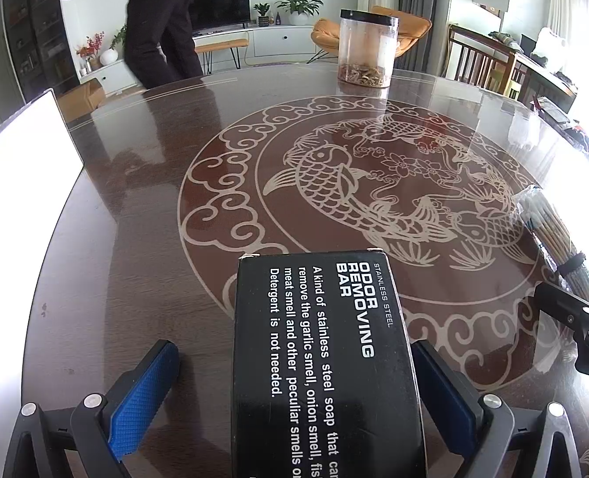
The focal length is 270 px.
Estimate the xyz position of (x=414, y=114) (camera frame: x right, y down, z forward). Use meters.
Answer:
(0.145, -0.156, 0.285)

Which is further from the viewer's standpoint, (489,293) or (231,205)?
(231,205)

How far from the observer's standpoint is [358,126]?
24.8 centimetres

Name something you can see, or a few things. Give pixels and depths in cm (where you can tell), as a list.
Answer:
- round dark table (131, 207): 17.5 cm
- bright white panel (4, 207)
- black box (325, 383): 7.1 cm

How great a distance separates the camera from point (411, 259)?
0.474ft

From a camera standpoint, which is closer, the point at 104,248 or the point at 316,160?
the point at 104,248

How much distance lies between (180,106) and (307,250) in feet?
0.925

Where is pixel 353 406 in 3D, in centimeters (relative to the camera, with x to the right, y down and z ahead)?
(1.7, 4.8, 6.6)

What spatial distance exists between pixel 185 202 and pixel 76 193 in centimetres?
13.5

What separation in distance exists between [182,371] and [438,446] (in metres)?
0.121

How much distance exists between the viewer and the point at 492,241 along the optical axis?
0.155 meters

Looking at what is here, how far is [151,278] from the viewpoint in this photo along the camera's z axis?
135mm

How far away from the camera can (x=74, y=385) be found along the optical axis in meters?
0.091

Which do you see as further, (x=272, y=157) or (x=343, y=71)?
(x=343, y=71)

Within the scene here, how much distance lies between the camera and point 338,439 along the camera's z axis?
59 mm

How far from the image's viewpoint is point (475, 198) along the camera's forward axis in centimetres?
18.5

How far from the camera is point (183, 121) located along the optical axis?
0.266 metres
